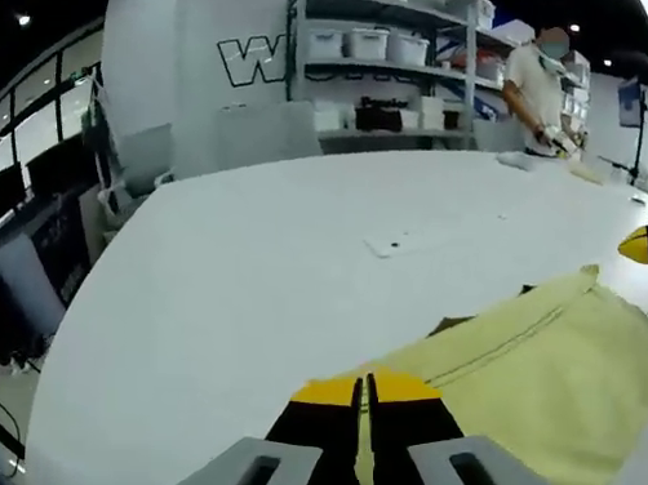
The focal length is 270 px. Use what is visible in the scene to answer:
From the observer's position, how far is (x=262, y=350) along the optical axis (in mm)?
211

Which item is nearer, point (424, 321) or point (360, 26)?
point (424, 321)

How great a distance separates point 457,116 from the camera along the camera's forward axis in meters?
2.190

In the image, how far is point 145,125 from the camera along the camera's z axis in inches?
64.66

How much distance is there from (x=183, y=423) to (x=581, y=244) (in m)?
0.576

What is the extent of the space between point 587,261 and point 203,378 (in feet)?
1.658

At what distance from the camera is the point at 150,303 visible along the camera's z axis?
267 mm

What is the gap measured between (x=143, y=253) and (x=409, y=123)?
2.170 m

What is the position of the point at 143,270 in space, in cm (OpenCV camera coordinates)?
(-26.1, 3.6, 33.1)

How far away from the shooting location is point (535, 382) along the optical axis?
13.9 cm

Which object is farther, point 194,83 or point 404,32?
point 404,32

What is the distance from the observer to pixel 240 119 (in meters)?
1.006

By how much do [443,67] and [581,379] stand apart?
8.529 ft

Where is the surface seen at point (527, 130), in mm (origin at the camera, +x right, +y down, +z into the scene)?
(1068, -629, 1092)

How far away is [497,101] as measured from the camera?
2.576 meters

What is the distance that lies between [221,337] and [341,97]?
251.1 centimetres

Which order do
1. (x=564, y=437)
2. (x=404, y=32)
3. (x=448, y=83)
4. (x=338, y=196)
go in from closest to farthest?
(x=564, y=437)
(x=338, y=196)
(x=404, y=32)
(x=448, y=83)

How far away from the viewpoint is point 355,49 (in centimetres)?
159.5

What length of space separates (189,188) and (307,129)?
640mm

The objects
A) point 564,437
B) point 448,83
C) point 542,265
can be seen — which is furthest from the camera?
point 448,83

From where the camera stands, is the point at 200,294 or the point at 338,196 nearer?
the point at 200,294

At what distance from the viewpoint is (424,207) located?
1.486 ft

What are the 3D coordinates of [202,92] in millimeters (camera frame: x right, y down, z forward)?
(-1077, -1260, 1913)
